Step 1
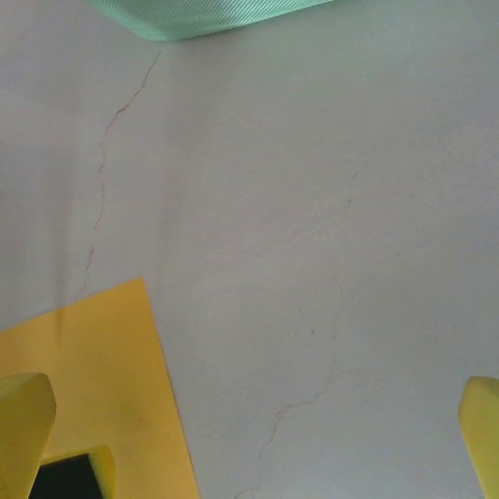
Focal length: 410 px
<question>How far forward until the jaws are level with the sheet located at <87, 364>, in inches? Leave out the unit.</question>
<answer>5.8</answer>
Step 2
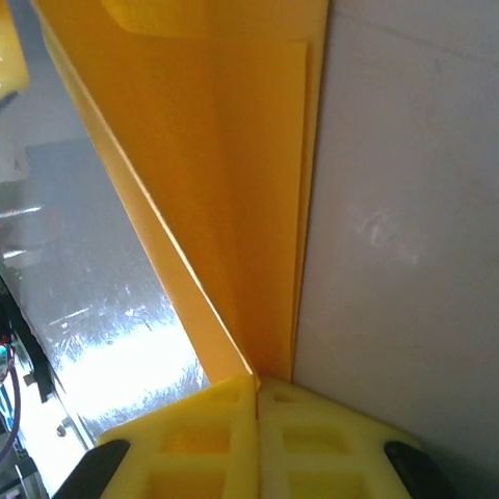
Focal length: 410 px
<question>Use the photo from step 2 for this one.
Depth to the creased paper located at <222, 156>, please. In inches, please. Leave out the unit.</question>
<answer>2.9</answer>
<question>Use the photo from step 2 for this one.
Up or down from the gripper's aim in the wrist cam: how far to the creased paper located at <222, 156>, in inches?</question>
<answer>up: 2.1</answer>
